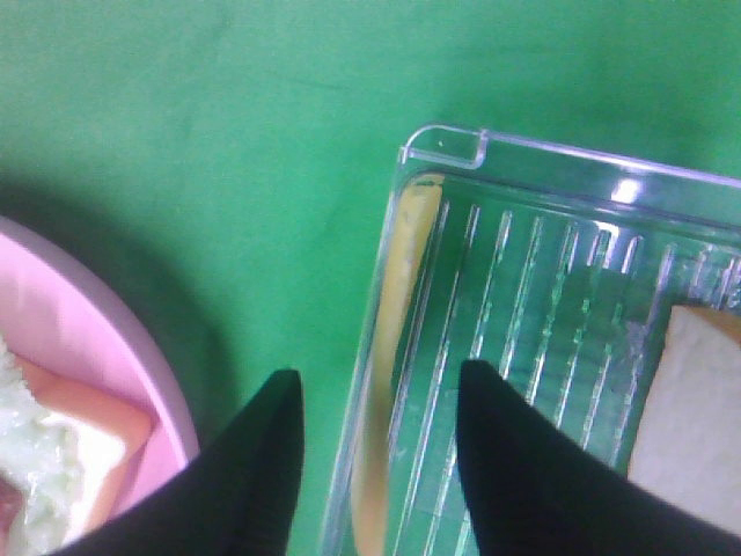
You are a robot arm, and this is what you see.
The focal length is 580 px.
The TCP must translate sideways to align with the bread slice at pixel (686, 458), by 9 cm to the right.
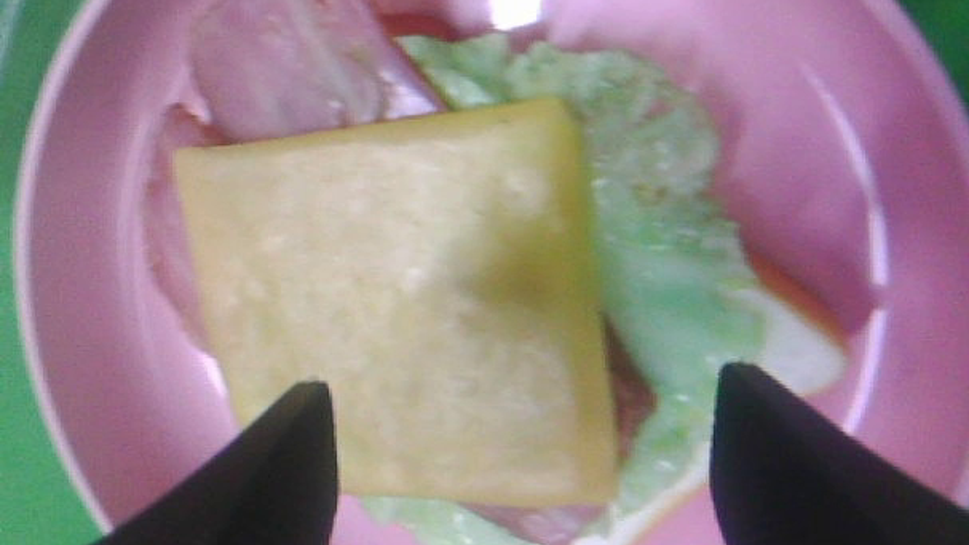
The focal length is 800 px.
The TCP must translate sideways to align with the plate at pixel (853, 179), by 7 cm to the right.
